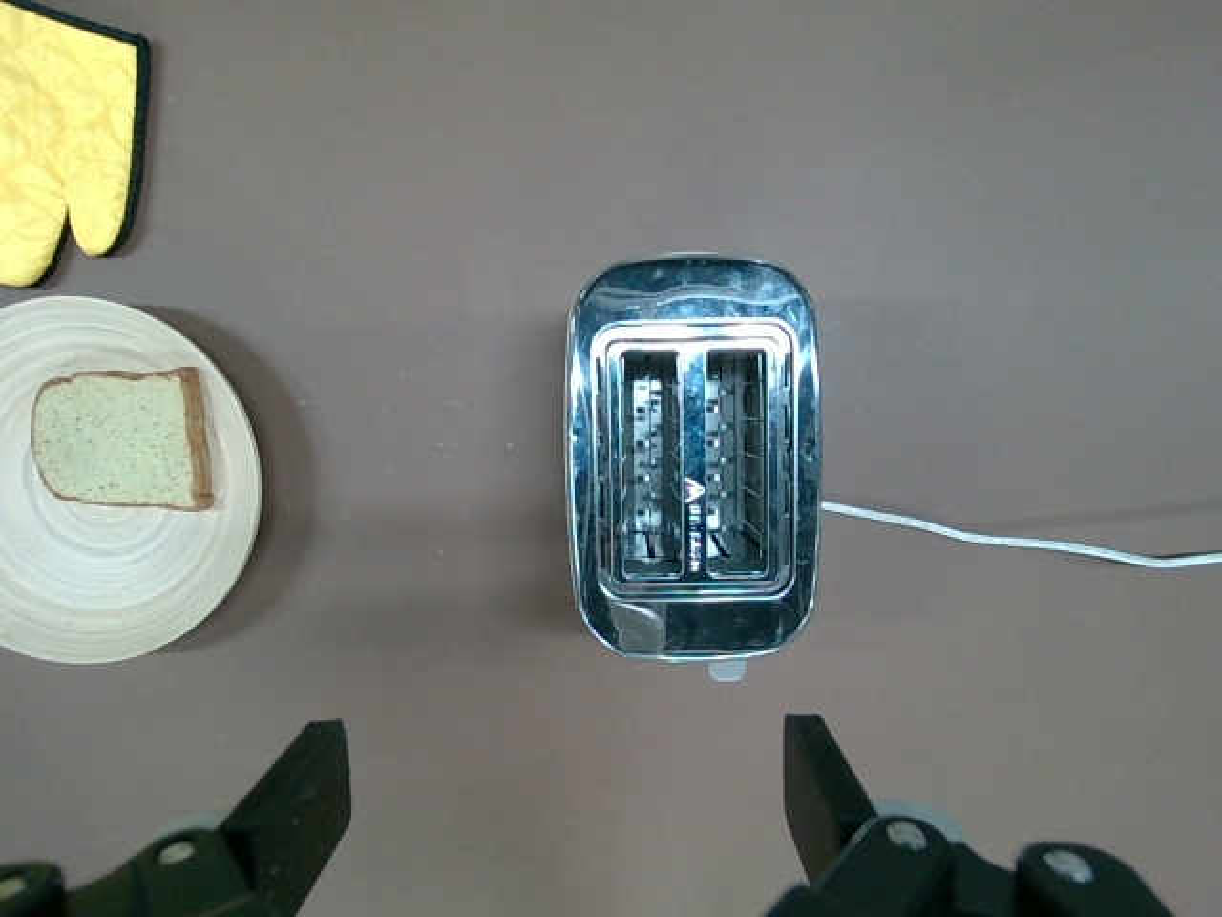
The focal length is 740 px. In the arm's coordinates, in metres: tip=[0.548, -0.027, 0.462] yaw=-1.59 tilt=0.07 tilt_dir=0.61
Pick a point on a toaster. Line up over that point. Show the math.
Toaster: pixel (695, 459)
Where the gripper would land: (612, 529)
Gap right in the picture ≈ 0.051 m
Gap up in the picture ≈ 0.043 m
Picture right, in the arm's axes = (cos(yaw), sin(yaw)) = (cos(-1.59), sin(-1.59)) = (-0.019, -1.000)
Picture up, in the arm's axes = (-sin(yaw), cos(yaw)) = (1.000, -0.019)
Move = gap right × picture right + gap up × picture up = 0.051 × (-0.019, -1.000) + 0.043 × (1.000, -0.019) = (0.042, -0.052) m
Target = tip + move = (0.548, -0.027) + (0.042, -0.052) = (0.590, -0.079) m
Length of the move = √(0.042² + (-0.052)²) = 0.067 m
Lined up already (within 0.02 m)? 0.067 ≥ 0.02, so no
